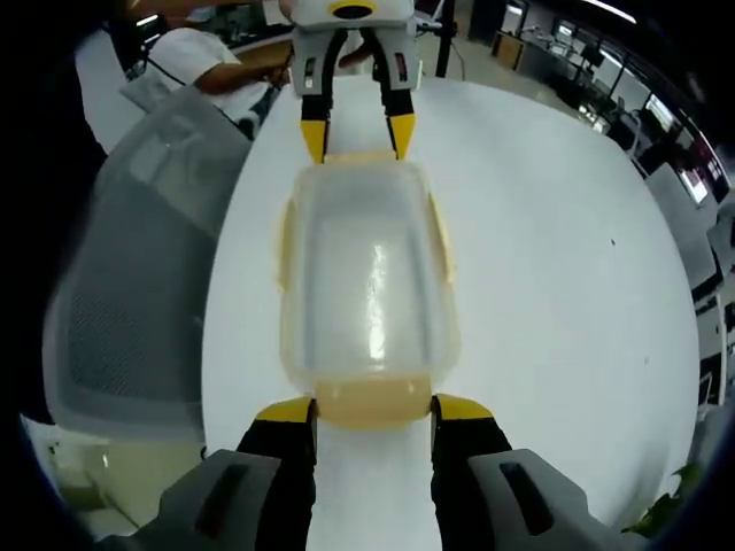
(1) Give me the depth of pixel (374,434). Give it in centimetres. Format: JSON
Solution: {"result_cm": 17.6}
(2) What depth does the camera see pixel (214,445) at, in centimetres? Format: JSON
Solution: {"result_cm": 16.2}
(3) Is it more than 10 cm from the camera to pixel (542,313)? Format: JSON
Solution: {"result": true}
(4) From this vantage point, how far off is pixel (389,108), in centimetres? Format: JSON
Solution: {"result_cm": 15.8}
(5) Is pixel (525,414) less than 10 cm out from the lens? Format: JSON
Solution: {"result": false}
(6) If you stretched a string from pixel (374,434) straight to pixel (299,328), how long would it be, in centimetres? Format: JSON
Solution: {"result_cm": 11.3}
